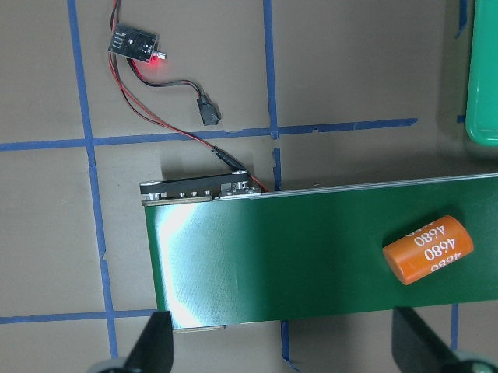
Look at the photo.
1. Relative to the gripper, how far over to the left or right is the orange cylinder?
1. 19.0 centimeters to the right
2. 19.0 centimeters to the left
1
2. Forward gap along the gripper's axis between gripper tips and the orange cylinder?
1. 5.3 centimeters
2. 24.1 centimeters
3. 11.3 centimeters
2
